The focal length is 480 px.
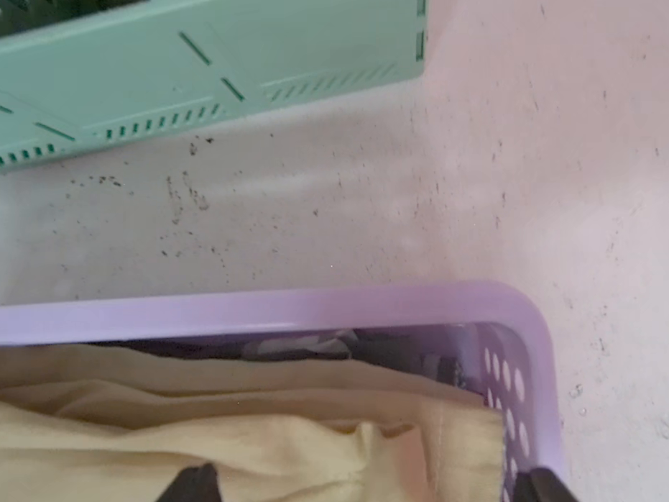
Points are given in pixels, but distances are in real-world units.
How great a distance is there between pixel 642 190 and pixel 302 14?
161mm

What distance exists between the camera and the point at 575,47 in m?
0.209

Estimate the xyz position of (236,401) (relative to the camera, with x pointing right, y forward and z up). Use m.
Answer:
(-0.029, 0.155, -0.043)

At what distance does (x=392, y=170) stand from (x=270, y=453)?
0.127 metres

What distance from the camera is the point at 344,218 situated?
224 mm

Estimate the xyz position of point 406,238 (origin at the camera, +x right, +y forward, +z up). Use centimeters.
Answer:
(3.3, 21.8, 0.6)

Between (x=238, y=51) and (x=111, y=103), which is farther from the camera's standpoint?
(x=111, y=103)

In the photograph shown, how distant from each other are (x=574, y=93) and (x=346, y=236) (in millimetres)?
122

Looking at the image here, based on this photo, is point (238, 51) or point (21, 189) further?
point (21, 189)

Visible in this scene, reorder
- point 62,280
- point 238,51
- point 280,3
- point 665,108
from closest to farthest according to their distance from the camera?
point 280,3, point 238,51, point 665,108, point 62,280

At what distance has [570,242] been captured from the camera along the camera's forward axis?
8.11 inches

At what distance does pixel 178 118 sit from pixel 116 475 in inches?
5.47

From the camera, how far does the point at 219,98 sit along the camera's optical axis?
0.211 meters

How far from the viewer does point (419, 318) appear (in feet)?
0.435

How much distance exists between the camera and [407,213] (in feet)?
0.718

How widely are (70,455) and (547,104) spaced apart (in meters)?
0.218

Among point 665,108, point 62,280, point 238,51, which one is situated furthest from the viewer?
point 62,280

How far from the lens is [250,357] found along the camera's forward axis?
0.653 ft

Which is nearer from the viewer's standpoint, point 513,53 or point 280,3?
point 280,3

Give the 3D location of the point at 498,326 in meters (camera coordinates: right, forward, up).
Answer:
(0.049, 0.141, -0.021)

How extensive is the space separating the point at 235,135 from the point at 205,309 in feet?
0.371

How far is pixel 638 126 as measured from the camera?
0.203 meters

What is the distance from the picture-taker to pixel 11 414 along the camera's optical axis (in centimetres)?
15.2
